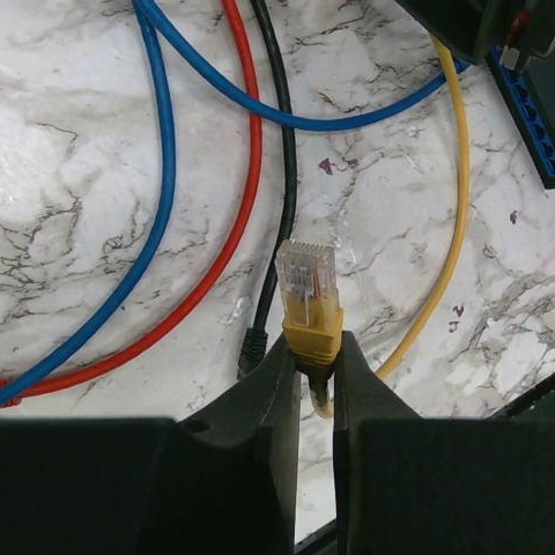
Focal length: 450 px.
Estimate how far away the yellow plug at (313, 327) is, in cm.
10.7
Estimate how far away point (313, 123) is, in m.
0.221
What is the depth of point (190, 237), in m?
0.217
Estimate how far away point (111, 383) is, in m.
0.210
